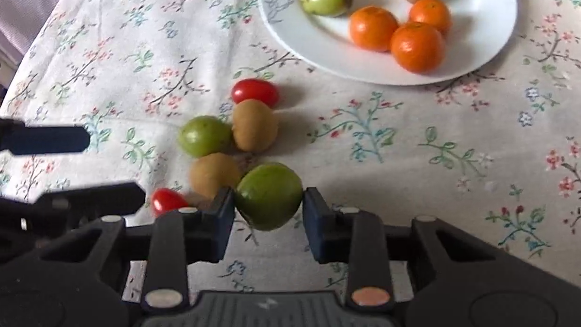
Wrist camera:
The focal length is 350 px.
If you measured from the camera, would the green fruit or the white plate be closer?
When the green fruit and the white plate are compared by distance to the camera, the closer is the green fruit.
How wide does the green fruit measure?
The true width of the green fruit is 2.7 cm.
